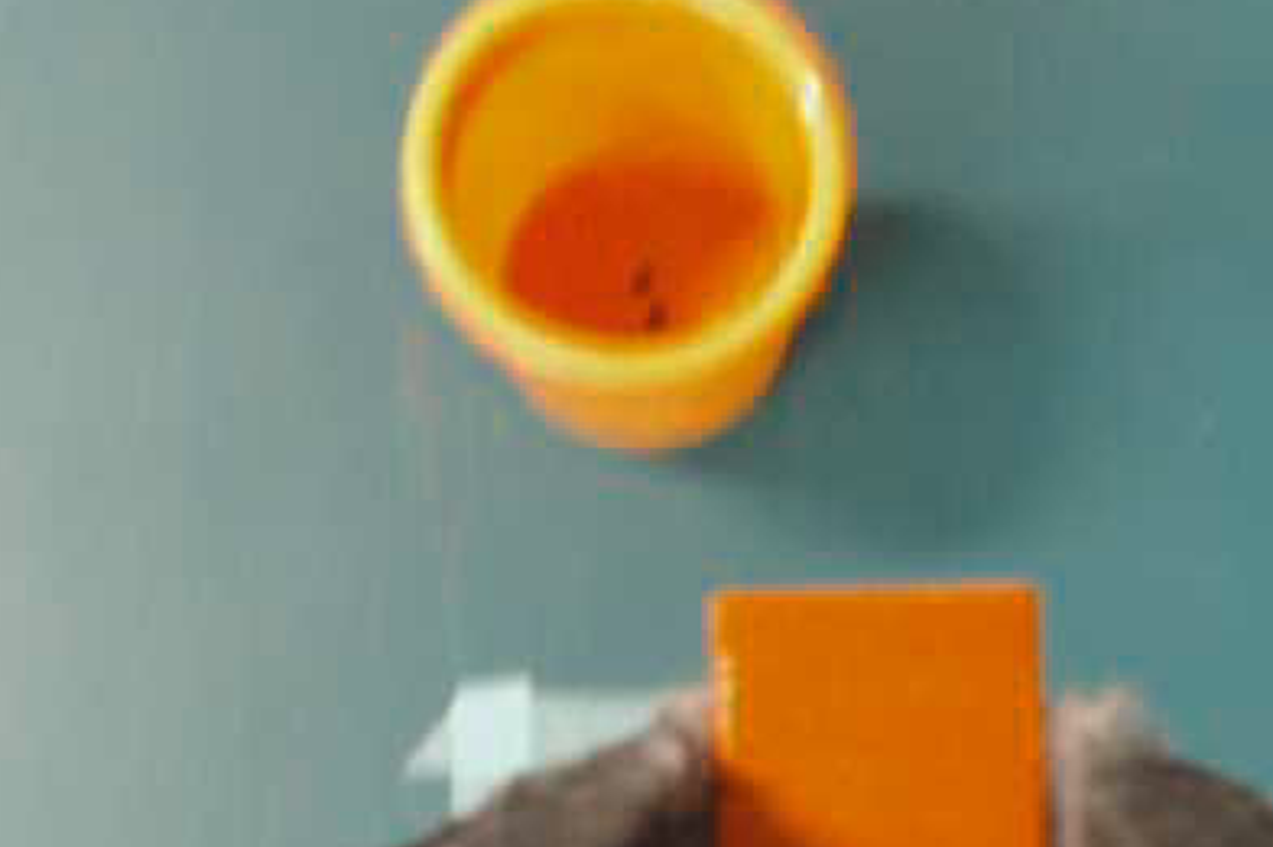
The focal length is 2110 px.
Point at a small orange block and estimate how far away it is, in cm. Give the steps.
Position in the image: (881, 741)
Edge pixels: (713, 753), (1047, 743)
Size in pixels = sqrt((1047 - 713)**2 + (753 - 743)**2) = 334 px
Physical size ~ 2.4 cm
Depth = focal length * physical size / size in pixels = 2110 * 2.4 / 334 = 15.2 cm
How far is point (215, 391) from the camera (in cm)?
33.9
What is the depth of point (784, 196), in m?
0.331
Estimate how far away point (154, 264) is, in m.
0.342
